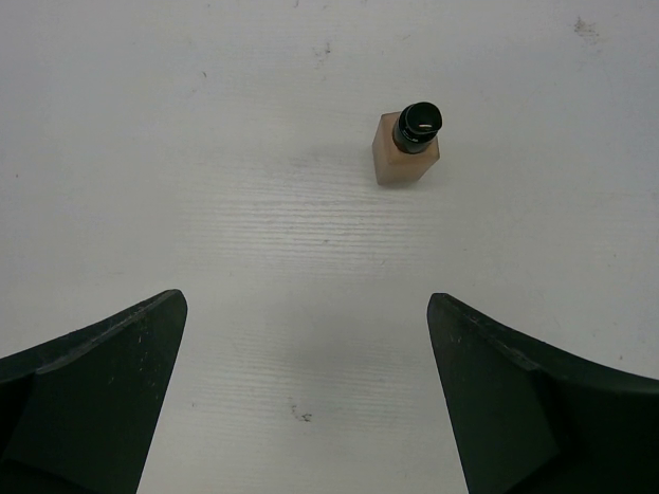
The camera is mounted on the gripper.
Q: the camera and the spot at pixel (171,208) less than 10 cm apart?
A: No.
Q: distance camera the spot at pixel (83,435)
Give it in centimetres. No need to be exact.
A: It's 9 cm away.
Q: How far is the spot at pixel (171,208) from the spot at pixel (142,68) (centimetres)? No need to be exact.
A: 11 cm or so.
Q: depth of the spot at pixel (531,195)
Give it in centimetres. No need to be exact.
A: I'd say 30 cm.
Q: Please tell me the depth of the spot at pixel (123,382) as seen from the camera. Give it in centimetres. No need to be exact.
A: About 10 cm from the camera.
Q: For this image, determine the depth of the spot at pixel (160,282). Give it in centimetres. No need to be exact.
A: Estimated at 30 cm.
